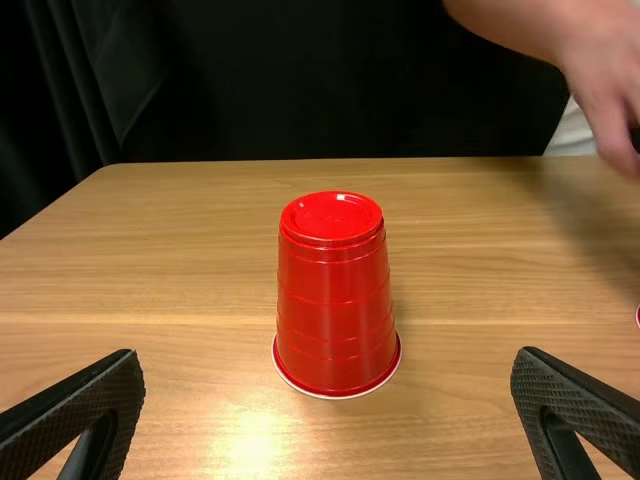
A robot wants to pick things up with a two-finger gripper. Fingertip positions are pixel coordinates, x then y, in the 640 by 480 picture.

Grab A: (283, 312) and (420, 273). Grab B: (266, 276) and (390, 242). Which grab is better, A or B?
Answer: B

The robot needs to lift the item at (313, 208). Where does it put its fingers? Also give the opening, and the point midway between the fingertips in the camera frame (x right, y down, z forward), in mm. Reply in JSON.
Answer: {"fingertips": [[262, 266], [404, 262]], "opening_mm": 86, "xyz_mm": [6, 16, 240]}

